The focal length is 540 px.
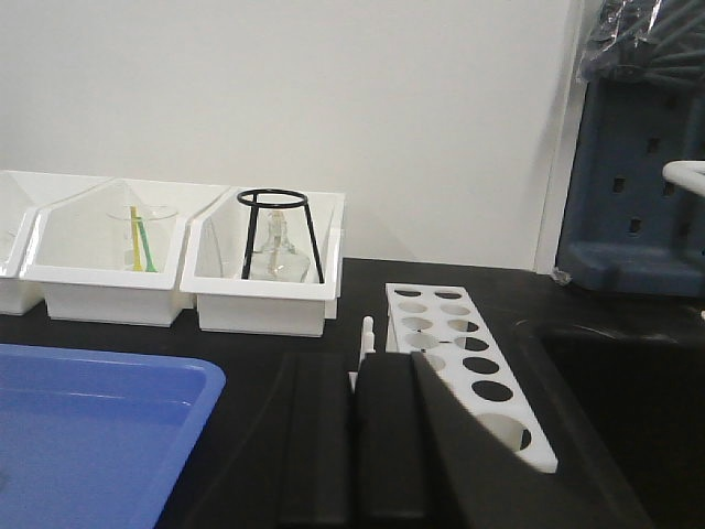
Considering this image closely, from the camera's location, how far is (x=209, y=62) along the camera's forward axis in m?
0.754

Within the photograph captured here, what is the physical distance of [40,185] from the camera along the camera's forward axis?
75.0 centimetres

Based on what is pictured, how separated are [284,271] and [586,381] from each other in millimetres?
373

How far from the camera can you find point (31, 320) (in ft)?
1.888

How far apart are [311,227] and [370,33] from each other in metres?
0.291

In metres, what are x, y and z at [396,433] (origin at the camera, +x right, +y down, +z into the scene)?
(0.007, 0.030, 0.088)

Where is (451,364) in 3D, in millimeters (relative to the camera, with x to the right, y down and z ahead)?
(62, 72, 345)

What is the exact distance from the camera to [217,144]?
2.587 ft

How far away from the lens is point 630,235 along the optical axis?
2.555 feet

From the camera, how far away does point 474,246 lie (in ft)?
2.697

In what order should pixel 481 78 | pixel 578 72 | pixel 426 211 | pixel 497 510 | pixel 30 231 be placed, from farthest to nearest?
pixel 426 211 > pixel 481 78 > pixel 578 72 > pixel 30 231 > pixel 497 510

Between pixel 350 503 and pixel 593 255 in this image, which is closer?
pixel 350 503

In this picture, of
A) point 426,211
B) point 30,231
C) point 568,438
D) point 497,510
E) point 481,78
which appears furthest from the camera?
point 426,211

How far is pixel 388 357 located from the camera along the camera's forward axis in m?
0.112

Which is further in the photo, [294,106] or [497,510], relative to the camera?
[294,106]

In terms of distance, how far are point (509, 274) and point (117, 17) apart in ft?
2.151

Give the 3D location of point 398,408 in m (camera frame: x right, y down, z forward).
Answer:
(0.008, 0.027, 0.094)

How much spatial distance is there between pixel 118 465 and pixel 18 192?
0.521 meters

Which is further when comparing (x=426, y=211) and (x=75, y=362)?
(x=426, y=211)

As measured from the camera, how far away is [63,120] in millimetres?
785

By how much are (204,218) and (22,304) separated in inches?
8.45

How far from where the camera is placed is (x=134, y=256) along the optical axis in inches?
24.89

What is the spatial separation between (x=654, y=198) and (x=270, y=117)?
21.61 inches
